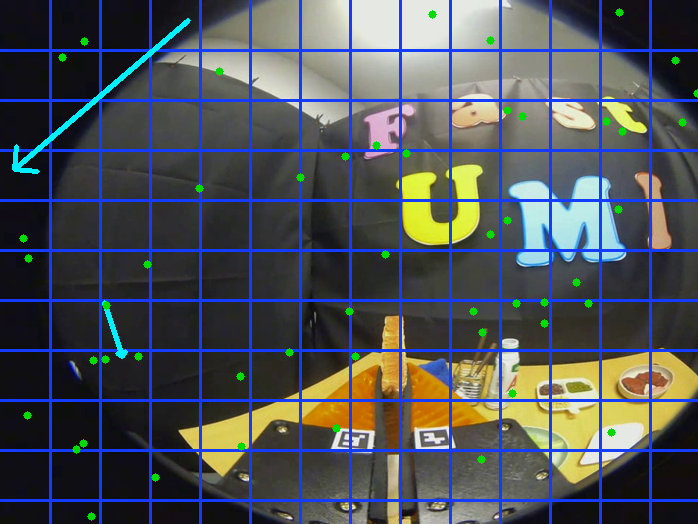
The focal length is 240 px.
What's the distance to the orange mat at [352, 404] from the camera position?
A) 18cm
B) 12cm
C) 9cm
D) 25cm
C)
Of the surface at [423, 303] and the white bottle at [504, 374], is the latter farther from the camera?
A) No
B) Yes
A)
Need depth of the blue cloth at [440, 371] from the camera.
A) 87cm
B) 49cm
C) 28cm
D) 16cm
B)
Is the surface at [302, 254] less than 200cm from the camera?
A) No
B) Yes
B)
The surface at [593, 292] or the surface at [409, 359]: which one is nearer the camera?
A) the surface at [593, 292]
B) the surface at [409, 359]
A)
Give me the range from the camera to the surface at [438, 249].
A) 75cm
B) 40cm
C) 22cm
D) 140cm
A)
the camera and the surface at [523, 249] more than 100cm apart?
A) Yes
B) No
B)
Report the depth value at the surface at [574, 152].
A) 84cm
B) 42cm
B)
